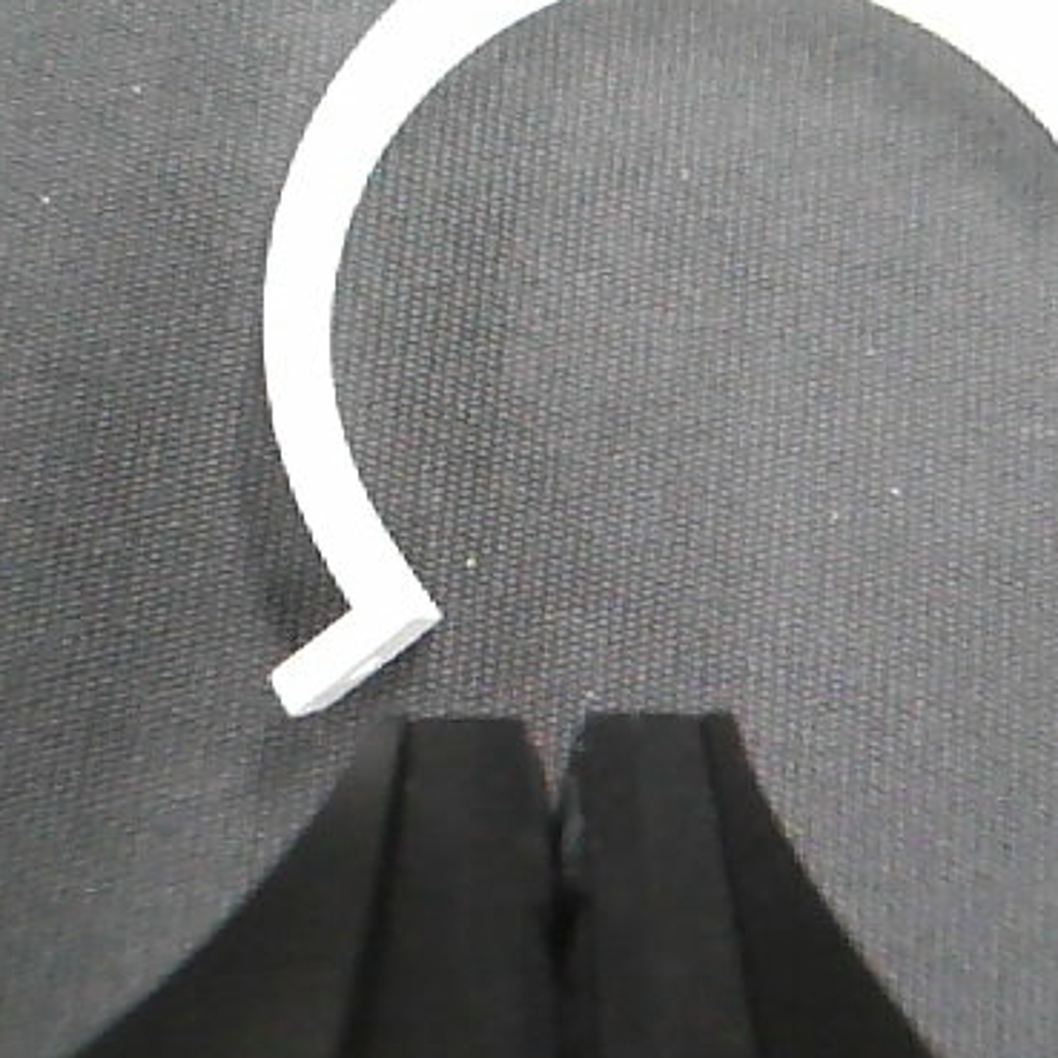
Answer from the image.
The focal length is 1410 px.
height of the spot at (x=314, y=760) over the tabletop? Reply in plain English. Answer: It's 0.000 meters up.
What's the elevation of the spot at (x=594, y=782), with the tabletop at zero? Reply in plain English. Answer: Its height is 0.156 meters.
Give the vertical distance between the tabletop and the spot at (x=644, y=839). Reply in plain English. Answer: It's 0.160 meters up.
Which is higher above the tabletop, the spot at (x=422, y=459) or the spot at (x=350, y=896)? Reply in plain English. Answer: The spot at (x=350, y=896) is higher.
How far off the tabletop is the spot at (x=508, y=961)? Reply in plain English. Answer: It's 0.168 meters up.
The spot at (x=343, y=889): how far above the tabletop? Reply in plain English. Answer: Its height is 0.165 meters.
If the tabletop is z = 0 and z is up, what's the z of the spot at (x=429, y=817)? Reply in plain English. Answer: It's 0.155 meters up.
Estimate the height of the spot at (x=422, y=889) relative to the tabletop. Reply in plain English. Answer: It's 0.162 meters up.
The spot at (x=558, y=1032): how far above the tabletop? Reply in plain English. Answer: It's 0.173 meters up.
